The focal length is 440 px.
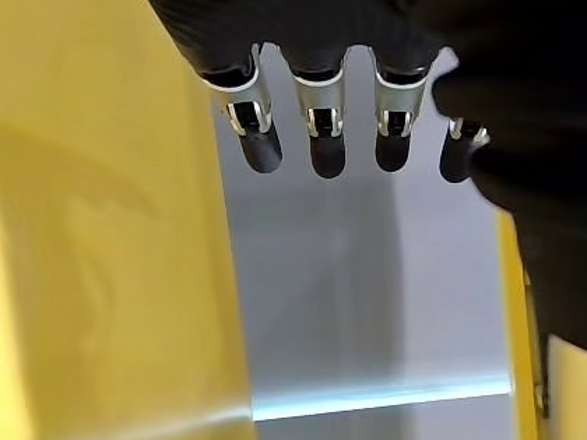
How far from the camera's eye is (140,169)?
305mm

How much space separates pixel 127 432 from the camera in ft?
0.805

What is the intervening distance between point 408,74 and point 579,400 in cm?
11.1

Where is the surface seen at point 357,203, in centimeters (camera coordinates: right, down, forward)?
(10.7, -2.8, 73.4)

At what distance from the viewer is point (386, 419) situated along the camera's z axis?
0.730 meters

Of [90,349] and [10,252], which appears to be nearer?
[10,252]

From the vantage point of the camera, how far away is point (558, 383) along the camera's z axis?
0.061 m

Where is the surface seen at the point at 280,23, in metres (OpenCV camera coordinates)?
(-0.002, -0.038, 0.091)

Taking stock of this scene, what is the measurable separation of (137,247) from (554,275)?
0.266 m

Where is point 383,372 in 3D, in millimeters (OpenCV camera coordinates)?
(158, 269, 735)

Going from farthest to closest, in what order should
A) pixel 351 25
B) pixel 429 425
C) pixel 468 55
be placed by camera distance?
pixel 429 425 → pixel 351 25 → pixel 468 55

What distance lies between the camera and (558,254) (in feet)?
0.185

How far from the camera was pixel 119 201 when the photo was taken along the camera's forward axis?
0.903 ft

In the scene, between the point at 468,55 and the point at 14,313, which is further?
the point at 14,313

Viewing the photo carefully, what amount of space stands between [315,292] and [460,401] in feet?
1.087

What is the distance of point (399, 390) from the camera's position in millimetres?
734

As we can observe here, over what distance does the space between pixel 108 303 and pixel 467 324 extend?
25.42 inches

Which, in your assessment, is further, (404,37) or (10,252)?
(10,252)

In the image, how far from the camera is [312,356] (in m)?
0.740

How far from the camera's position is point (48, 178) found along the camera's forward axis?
0.219 metres

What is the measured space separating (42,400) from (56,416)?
0.48 inches

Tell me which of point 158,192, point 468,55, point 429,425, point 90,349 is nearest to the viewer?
point 468,55

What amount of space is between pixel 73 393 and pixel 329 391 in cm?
59.6
